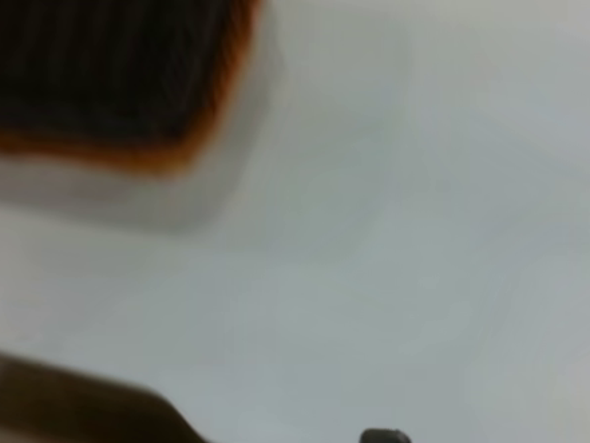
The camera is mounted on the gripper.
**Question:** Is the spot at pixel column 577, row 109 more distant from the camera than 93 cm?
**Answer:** no

